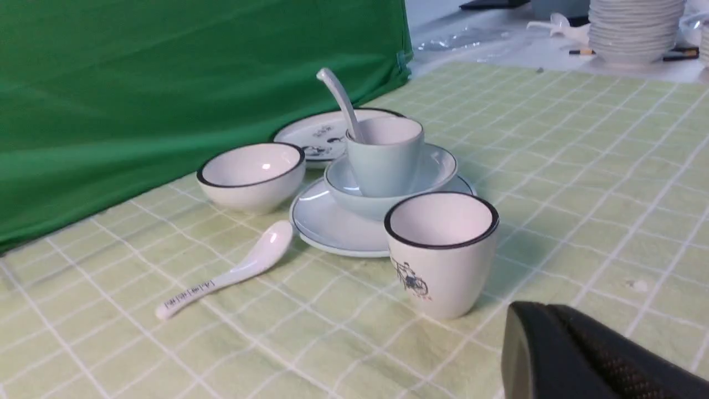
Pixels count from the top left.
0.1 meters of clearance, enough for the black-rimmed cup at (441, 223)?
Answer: yes
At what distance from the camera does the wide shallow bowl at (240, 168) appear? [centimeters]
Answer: about 56.2 centimeters
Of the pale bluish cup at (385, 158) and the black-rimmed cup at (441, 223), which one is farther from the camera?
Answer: the pale bluish cup
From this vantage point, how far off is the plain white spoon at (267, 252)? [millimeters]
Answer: about 442 millimeters
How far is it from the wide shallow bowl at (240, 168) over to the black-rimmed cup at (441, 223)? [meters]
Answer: about 0.277 meters
